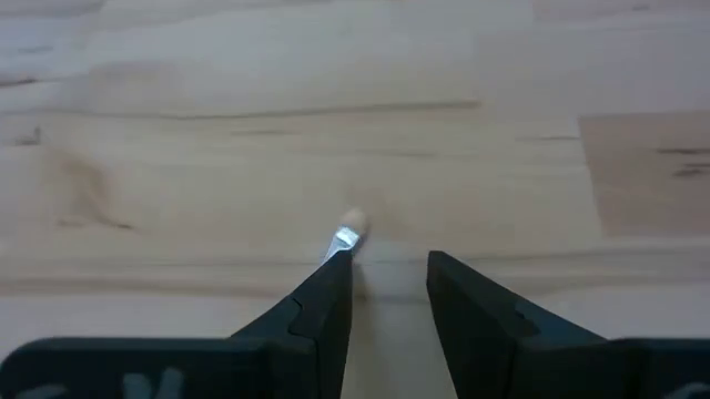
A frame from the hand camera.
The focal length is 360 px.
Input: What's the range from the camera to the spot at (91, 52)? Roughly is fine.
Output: about 0.18 m
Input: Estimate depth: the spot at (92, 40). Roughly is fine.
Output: about 0.18 m
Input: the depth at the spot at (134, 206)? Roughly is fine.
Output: about 0.14 m
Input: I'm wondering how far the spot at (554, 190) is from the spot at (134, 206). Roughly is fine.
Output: about 0.15 m
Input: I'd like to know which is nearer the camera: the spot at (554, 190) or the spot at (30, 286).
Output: the spot at (554, 190)
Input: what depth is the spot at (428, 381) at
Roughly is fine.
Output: about 0.10 m
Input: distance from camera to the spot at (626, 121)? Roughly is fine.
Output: about 0.12 m
